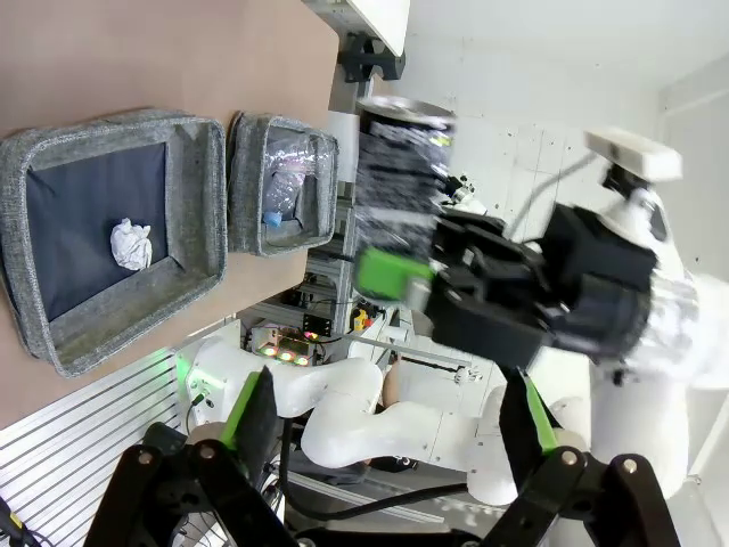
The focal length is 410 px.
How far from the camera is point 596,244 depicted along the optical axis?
0.675ft

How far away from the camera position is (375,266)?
0.775 ft

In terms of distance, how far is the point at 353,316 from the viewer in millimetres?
2139

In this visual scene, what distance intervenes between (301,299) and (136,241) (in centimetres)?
173.6

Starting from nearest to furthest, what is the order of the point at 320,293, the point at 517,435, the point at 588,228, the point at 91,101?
the point at 517,435 < the point at 588,228 < the point at 91,101 < the point at 320,293

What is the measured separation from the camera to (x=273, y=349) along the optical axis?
2030 mm

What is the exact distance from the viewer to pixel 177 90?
0.422 meters

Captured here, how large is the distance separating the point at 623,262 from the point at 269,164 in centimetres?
49.0

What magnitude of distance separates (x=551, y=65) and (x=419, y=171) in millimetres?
3851

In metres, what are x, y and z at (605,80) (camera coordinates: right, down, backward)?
(2.212, -1.825, -2.965)

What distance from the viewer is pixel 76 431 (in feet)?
1.769

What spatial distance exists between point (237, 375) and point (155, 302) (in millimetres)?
404

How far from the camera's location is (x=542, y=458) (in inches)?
3.80

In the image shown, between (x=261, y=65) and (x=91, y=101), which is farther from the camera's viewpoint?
(x=261, y=65)

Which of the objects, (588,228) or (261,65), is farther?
(261,65)

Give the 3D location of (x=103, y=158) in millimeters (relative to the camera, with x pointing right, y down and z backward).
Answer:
(-264, -126, -354)

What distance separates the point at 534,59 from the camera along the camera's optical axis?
123.66 inches

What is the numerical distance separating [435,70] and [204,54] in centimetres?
358.2

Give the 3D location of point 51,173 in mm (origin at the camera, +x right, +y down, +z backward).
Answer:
(-290, -102, -302)

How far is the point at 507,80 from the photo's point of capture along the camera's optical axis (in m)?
3.302

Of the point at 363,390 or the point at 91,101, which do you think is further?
the point at 363,390

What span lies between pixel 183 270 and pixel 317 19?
1.642ft

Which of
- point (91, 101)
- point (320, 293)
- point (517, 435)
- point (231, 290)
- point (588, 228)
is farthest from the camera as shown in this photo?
point (320, 293)
